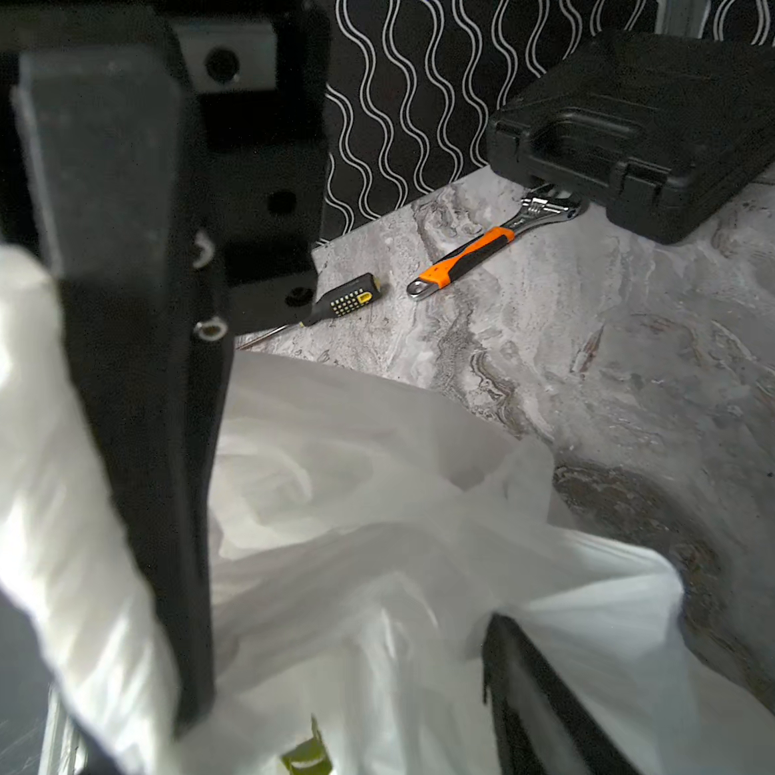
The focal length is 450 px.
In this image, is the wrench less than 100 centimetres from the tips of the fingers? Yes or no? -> Yes.
